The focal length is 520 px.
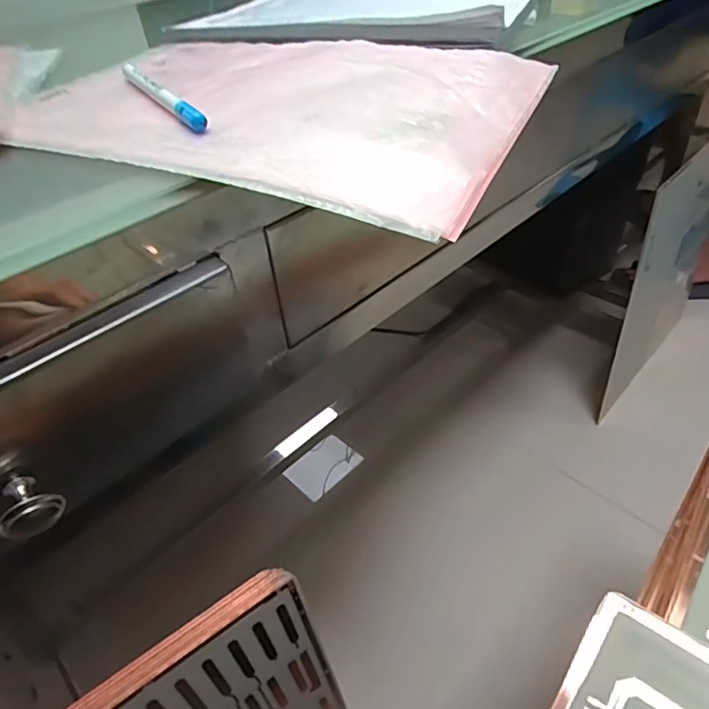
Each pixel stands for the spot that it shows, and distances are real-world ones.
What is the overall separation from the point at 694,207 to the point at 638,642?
876 millimetres

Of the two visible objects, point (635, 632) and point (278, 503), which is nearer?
point (635, 632)

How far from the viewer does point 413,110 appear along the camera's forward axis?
278 mm

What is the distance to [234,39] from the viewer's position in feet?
1.44

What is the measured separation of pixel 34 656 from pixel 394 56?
88.0 cm

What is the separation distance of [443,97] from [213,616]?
0.35 m

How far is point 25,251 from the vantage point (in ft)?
0.67

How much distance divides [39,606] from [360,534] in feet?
1.61

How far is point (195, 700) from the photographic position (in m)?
0.36

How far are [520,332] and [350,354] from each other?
450mm

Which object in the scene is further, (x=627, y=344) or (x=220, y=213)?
(x=627, y=344)

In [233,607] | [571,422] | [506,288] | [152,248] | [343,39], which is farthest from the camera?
[506,288]

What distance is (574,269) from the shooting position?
1.09m

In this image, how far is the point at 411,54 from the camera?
1.134 ft

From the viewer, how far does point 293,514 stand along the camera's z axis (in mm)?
918

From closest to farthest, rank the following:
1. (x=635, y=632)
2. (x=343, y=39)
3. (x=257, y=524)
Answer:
(x=635, y=632)
(x=343, y=39)
(x=257, y=524)

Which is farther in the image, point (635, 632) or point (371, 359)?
point (371, 359)

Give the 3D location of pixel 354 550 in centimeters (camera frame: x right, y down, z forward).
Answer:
(-0.1, 34.8, 92.6)

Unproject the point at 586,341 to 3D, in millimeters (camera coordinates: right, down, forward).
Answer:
(558, -31, 1253)

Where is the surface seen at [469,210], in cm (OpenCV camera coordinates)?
(4.9, -6.1, 22.0)

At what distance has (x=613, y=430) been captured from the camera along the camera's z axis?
3.271ft

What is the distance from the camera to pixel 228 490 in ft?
2.78

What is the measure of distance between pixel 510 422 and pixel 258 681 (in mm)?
747
